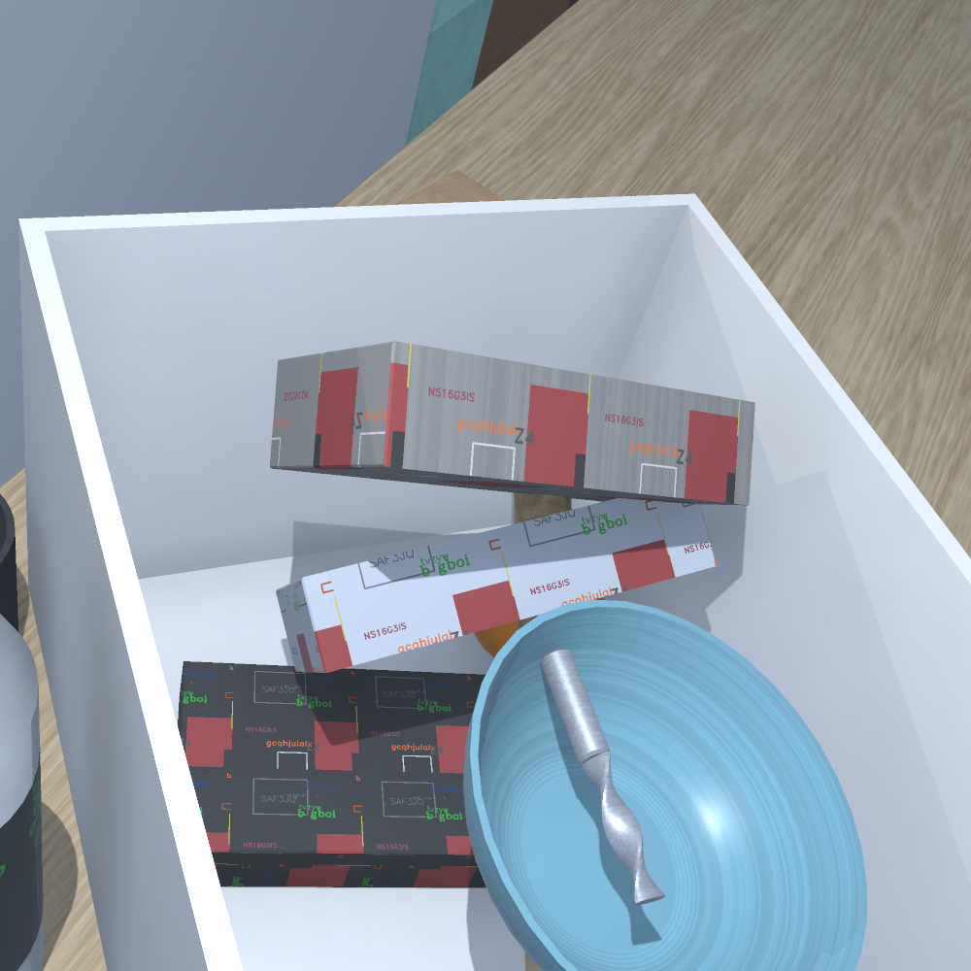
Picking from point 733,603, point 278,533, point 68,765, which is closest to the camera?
point 68,765

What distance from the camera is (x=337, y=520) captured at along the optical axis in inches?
27.10

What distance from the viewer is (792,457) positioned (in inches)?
22.13

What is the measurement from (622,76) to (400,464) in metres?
0.804

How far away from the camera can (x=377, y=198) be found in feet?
3.087

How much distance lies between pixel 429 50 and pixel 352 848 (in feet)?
4.995

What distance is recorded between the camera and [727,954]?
0.489 metres

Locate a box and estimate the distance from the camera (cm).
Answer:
(507, 427), 46.4 cm

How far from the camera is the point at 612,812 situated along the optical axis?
0.465 meters

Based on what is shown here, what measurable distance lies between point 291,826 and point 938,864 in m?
0.259

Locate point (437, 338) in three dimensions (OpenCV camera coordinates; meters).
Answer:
(-0.022, -0.068, 0.615)

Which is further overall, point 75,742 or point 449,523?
point 449,523

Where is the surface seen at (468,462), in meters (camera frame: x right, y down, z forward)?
(-0.006, -0.008, 0.454)

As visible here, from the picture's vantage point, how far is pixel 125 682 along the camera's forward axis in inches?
15.29

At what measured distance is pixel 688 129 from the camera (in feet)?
3.645

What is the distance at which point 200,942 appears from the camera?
0.326 m

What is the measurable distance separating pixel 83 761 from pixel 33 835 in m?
0.081

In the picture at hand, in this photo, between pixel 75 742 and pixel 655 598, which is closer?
pixel 75 742
